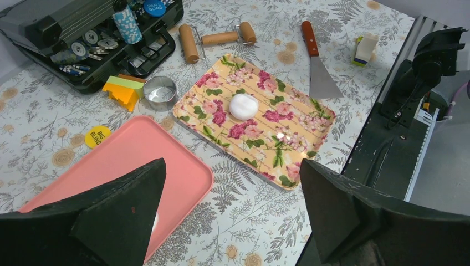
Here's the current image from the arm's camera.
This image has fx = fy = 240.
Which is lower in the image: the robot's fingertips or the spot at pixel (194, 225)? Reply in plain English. The spot at pixel (194, 225) is lower in the image.
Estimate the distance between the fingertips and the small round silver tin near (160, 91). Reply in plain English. Straight-line range from the fingertips to the small round silver tin: 17.1 in.
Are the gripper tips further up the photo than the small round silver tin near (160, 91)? No.
